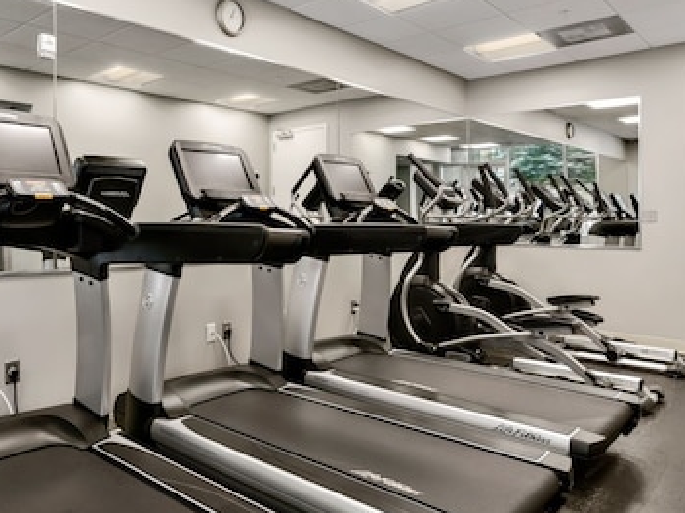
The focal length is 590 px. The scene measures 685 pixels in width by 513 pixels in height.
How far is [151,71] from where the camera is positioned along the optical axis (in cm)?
357

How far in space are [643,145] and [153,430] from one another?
17.2ft

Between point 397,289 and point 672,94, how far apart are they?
3381mm

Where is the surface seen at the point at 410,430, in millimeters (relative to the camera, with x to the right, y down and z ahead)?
(279, 754, 2731)

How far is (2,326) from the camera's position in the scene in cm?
260

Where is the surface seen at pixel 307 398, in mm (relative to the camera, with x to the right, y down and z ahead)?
(-193, 709, 3042)

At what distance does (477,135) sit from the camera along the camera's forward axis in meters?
6.88

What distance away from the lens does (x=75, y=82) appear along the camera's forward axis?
3.11 meters

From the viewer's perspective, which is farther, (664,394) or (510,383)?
(664,394)

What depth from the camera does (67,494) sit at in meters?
1.84

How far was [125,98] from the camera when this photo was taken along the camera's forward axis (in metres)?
3.39

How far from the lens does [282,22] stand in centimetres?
452

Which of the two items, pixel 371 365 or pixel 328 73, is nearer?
pixel 371 365

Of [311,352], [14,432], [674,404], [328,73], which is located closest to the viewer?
[14,432]

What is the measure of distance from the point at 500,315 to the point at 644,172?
2.32 m

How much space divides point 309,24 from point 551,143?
3050 mm

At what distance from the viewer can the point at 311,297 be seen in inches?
135

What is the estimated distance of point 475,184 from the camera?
5.38 meters

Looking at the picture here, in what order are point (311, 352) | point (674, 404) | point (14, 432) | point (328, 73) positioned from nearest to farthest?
point (14, 432)
point (311, 352)
point (674, 404)
point (328, 73)

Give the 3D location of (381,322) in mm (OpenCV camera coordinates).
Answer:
(241, 444, 4179)

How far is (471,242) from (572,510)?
2.20m

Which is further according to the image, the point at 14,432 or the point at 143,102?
the point at 143,102

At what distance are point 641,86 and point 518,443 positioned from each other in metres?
4.57
